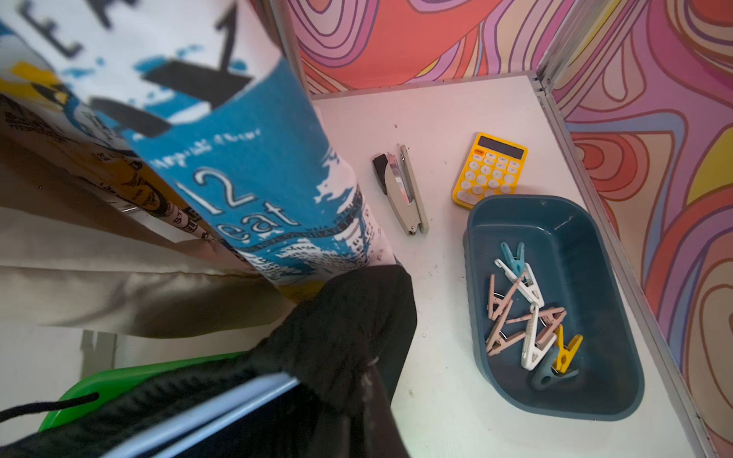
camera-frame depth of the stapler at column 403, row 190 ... 425 millimetres
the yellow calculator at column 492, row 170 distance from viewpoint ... 438 millimetres
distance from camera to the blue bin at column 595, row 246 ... 333 millimetres
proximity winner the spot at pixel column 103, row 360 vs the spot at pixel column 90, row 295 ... the spot at pixel column 90, row 295
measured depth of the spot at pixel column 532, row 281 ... 366 millimetres
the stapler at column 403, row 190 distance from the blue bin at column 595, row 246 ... 263 millimetres
